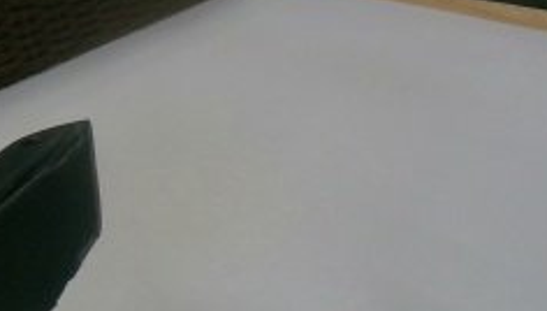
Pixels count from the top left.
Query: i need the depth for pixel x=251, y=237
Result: That's 25.5 centimetres.
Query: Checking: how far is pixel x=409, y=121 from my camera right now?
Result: Looks like 32.2 centimetres.
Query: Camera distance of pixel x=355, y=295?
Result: 22.3 centimetres from the camera.
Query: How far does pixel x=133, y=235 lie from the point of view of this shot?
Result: Close to 26.3 centimetres.
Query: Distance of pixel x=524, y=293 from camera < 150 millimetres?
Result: no
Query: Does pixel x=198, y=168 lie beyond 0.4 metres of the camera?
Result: no
